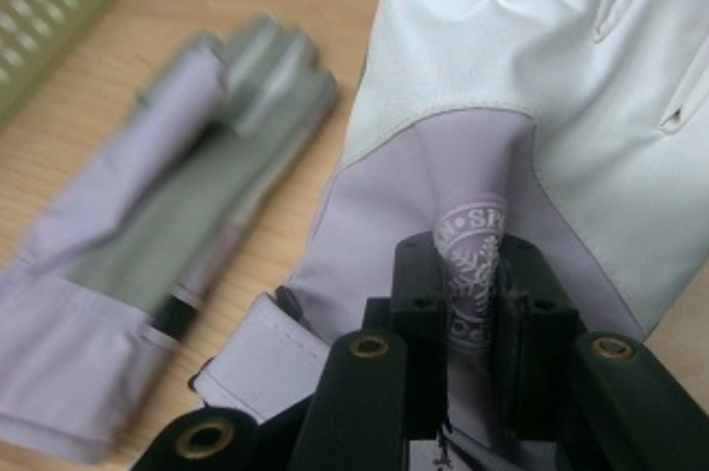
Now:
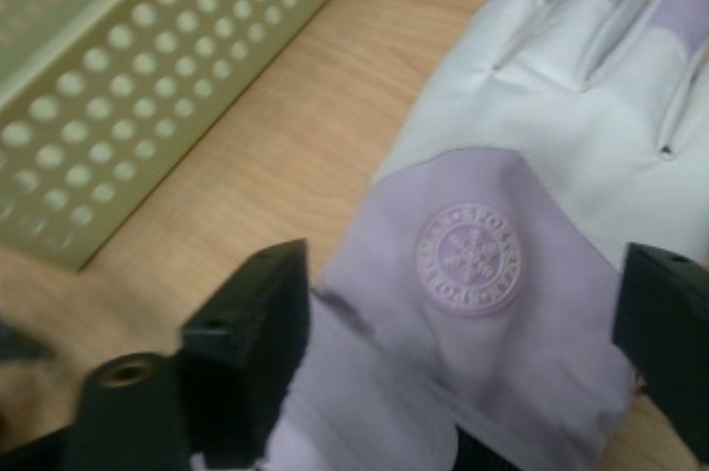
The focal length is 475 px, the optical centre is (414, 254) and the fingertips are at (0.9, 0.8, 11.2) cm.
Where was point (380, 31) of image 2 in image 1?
[128, 45]
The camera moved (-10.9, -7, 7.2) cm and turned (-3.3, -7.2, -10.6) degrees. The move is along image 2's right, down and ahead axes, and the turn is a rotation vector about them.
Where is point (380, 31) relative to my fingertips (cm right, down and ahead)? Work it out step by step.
Match in image 1: (128, 45)
Lens distortion: small
Without the rotation = (128, 45) rotated by (3.3, 7.2, 10.6) degrees = (240, -17)
Shift in x = 240 - 380 = -140 px
Pixels from centre = 240 - 414 = -174 px
Depth = (focal length * move right - pixels from centre * move ahead) / shift = (475 * (-10.9) - (-174) * 7.2) / (-140) = (-5177.5 - (-1252.8)) / (-140) = -3924.7 / (-140) = 28.0 cm
Right of the camera = (x - centre x) * depth / focal length = (380 - 414) * 28.0 / 475 = -2.0 cm
Down from the camera = (y - centre y) * depth / focal length = (31 - 254) * 28.0 / 475 = -13.1 cm
Offset = (right, down, depth) - fingertips = (-2.0, -13.1, 28.0) - (0.9, 0.8, 11.2) = (-2.9, -13.9, 16.8) cm
Between the fingers? no
